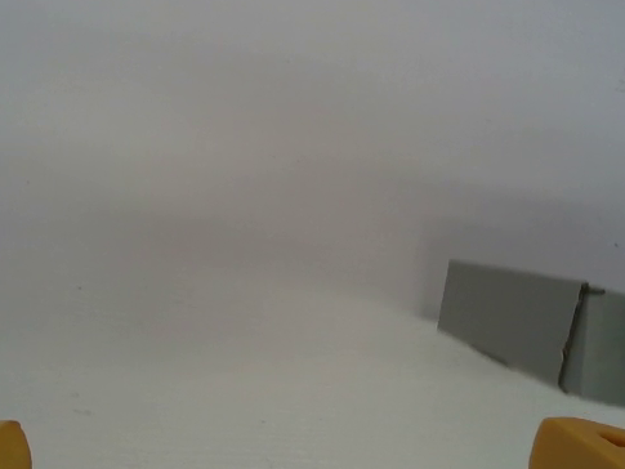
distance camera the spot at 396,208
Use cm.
Roughly 34.1 centimetres.

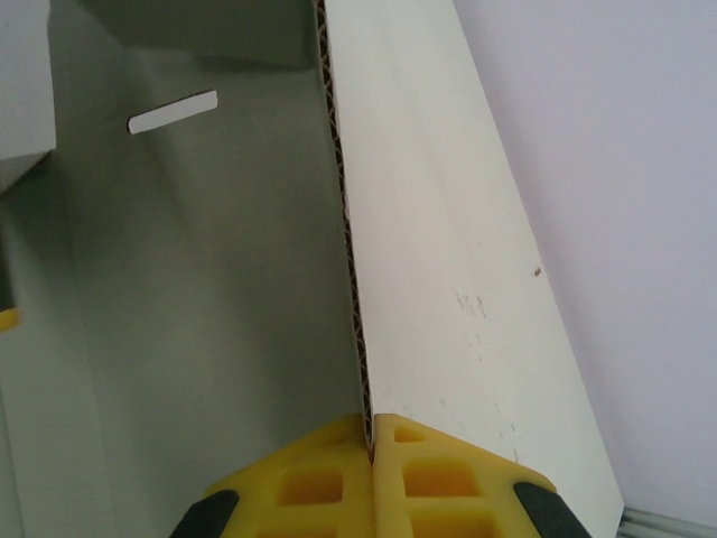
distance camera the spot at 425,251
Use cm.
Roughly 34.4 centimetres.

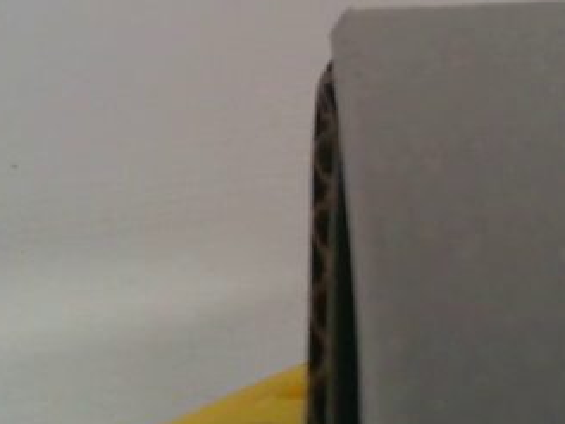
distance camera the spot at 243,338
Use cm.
Roughly 22.0 centimetres.

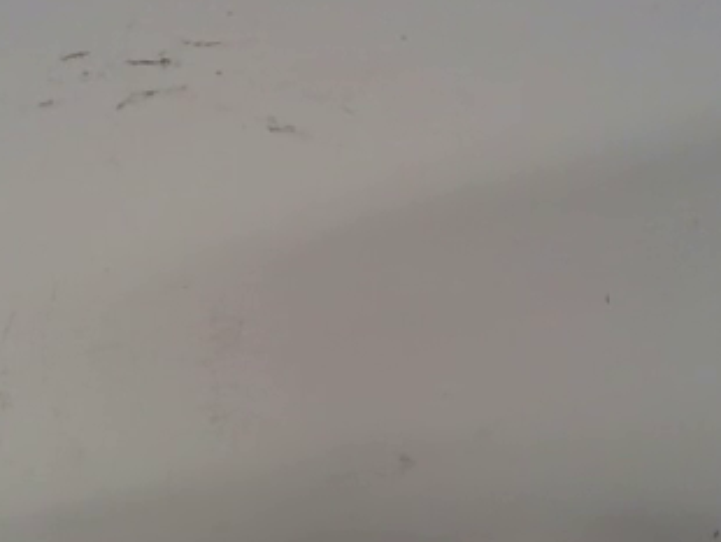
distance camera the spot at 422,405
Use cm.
Roughly 17.8 centimetres.

